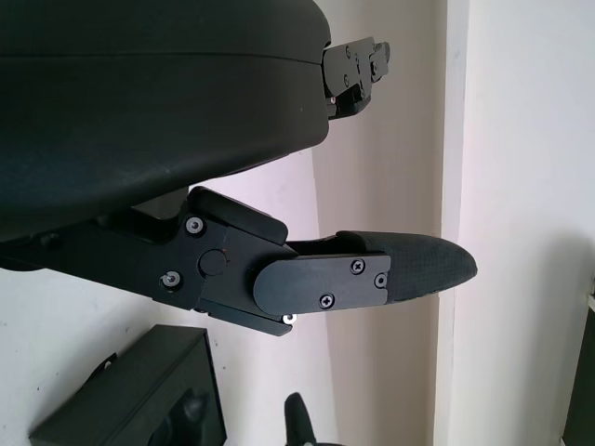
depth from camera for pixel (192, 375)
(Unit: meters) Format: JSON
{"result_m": 0.175}
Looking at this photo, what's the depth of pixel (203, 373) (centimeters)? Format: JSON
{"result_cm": 18.4}
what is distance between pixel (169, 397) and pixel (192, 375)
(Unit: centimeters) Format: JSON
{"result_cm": 1.7}
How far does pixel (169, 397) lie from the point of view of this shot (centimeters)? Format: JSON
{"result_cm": 15.8}
